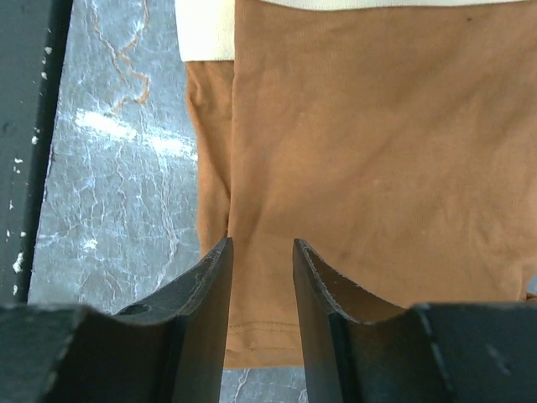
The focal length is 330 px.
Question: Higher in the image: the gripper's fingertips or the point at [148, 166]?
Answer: The point at [148, 166]

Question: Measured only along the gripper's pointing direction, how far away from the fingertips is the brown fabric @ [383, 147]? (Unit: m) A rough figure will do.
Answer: 0.04 meters

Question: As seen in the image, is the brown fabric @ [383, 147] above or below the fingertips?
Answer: Above

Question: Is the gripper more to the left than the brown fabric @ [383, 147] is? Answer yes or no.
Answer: Yes

